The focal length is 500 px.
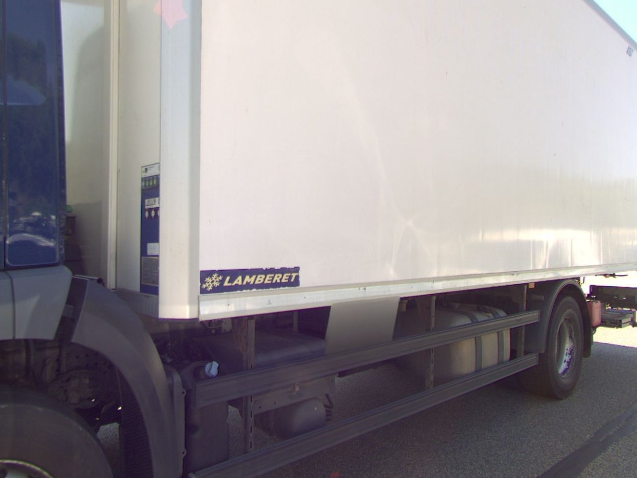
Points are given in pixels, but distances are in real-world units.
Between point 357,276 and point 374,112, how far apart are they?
89cm

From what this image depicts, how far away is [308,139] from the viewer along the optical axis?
2442 millimetres

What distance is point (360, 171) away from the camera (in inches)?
110

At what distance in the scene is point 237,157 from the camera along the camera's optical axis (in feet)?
6.60

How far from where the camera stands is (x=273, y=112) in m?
2.26

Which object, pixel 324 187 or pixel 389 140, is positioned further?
pixel 389 140

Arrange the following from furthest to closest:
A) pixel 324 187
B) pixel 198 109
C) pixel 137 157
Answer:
pixel 324 187 → pixel 137 157 → pixel 198 109

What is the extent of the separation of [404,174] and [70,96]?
1.97 m

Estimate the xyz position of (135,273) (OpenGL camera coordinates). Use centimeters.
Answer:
(-90, -16, -233)

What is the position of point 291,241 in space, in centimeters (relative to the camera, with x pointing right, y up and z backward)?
(-13, -1, -237)

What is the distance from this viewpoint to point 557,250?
4.83 meters

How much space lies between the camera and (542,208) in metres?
4.55

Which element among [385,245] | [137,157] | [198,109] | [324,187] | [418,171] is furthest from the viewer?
[418,171]

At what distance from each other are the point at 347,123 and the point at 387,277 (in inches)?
34.0

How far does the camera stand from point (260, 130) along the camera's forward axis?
7.31 ft

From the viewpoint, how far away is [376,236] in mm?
2892

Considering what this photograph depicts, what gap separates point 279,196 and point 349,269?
66 centimetres

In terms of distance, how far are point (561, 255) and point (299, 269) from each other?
11.0 feet

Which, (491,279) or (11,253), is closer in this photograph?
(11,253)

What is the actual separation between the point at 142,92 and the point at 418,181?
174cm

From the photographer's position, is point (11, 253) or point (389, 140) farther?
point (389, 140)

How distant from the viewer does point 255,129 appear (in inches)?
84.5

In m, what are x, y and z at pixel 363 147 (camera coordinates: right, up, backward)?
(0.24, 0.48, -2.79)
